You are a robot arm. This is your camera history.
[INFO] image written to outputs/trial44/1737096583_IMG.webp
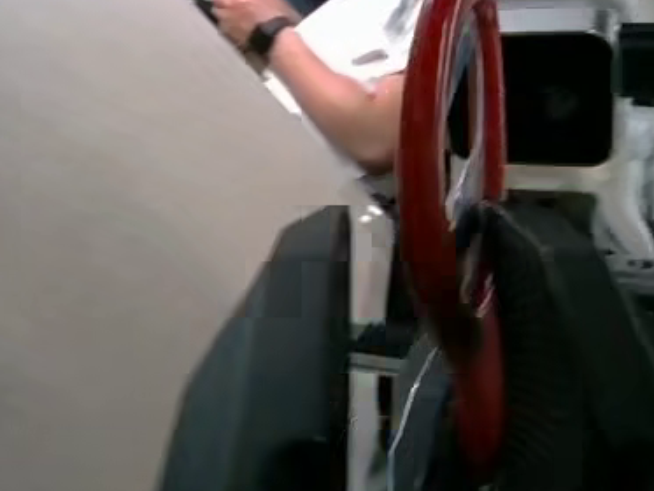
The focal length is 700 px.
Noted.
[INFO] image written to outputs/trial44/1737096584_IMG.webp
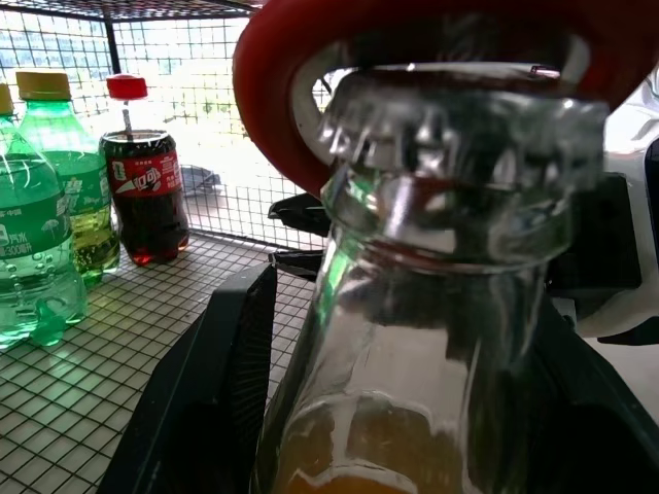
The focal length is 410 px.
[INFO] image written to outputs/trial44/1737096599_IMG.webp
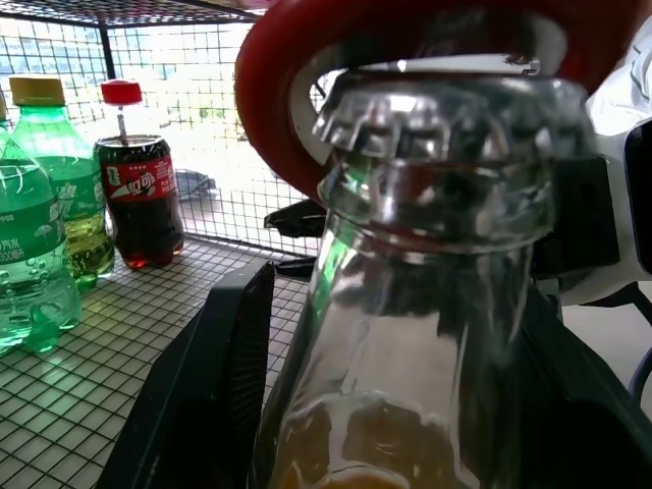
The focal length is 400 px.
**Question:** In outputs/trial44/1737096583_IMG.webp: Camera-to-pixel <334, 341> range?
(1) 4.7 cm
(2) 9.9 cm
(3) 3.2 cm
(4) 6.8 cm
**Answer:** (4)

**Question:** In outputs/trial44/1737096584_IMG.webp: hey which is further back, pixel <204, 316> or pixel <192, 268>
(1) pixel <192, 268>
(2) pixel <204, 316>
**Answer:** (1)

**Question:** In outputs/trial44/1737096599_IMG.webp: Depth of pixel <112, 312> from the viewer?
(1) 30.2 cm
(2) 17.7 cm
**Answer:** (1)

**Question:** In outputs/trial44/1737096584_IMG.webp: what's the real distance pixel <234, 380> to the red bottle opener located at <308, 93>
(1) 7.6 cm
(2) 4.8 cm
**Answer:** (2)

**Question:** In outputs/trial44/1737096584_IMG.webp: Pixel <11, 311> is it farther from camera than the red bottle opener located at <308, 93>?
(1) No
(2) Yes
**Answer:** (2)

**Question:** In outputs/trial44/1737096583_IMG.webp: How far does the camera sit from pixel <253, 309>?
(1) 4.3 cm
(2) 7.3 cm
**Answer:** (2)

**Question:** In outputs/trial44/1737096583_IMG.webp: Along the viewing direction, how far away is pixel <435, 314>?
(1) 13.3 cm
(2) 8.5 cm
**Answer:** (2)

